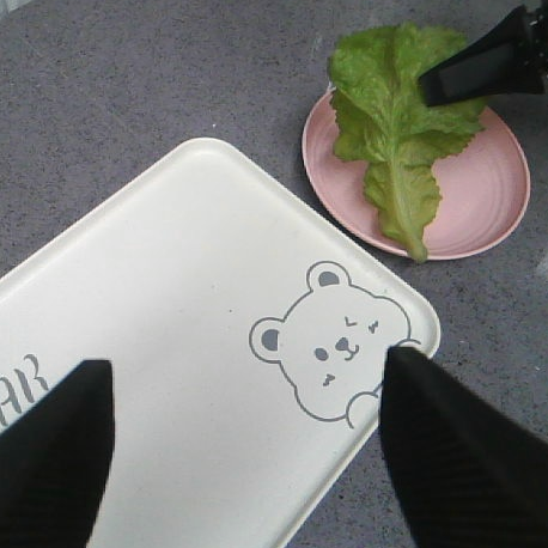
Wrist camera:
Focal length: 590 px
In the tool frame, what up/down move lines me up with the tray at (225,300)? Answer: Down by 135mm.
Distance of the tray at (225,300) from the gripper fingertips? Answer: 331mm.
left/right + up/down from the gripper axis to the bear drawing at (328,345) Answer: Right by 67mm; down by 162mm.
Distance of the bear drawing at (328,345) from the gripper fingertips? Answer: 331mm.
